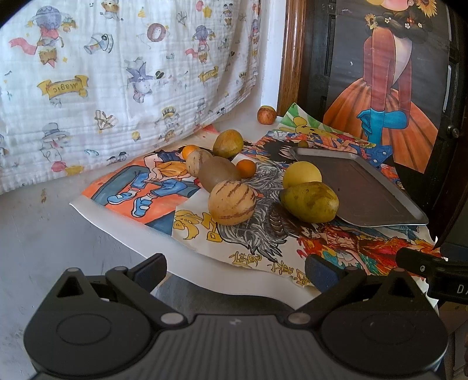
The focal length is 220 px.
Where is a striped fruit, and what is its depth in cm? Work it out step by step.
Location: (233, 199)
Edge pixels: (208, 202), (256, 202)
Size in pixels = 256 − 208 = 48 px
True size ≈ 5.1 cm
Depth = focal length × true size ÷ size in pixels = 220 × 5.1 ÷ 48 = 23.4 cm
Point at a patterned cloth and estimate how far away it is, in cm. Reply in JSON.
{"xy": [111, 81], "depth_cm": 23.0}
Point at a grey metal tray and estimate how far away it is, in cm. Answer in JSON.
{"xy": [371, 201], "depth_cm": 32.4}
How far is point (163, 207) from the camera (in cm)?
26.0
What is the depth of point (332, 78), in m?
0.801
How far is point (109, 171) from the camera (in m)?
0.310
